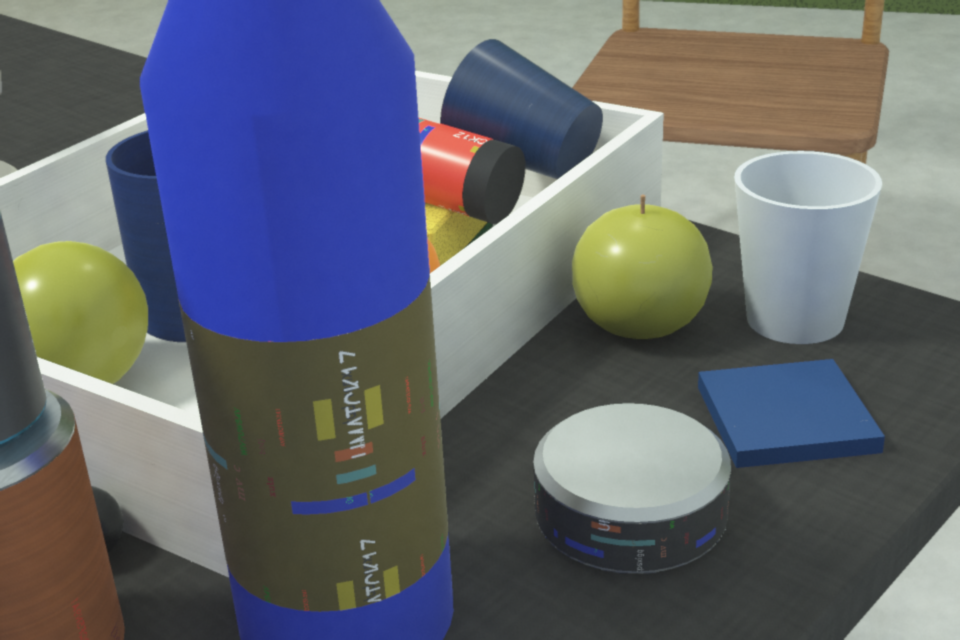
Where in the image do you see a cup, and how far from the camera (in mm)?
(522, 108), 760 mm

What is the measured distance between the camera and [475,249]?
0.650m

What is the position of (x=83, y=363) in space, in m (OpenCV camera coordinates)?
(-0.196, 0.022, 0.643)

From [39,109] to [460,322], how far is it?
0.585m

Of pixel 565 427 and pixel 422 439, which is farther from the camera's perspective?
pixel 565 427

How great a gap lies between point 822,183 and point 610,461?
0.807 feet

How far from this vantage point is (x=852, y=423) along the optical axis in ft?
2.028

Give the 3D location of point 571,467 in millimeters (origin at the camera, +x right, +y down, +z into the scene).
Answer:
(39, 63, 555)

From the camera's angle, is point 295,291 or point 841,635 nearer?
point 295,291

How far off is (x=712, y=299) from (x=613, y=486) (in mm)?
235

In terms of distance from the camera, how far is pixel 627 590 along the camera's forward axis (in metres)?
0.538

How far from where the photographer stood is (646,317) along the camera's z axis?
0.679m

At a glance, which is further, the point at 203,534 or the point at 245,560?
the point at 203,534

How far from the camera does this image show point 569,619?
0.524 m

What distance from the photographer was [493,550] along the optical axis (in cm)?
56.4

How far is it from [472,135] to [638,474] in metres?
0.282

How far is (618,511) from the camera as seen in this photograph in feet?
1.737

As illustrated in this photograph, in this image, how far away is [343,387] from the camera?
0.431m
